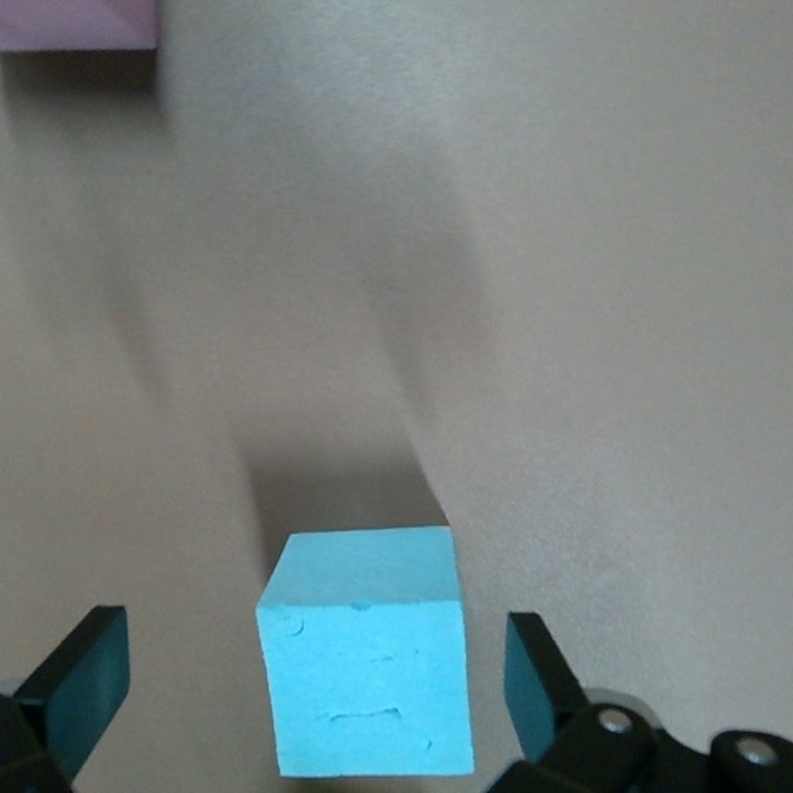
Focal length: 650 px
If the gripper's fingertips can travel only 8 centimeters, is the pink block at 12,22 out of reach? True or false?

true

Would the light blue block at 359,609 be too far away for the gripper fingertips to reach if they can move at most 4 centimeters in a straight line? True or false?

false

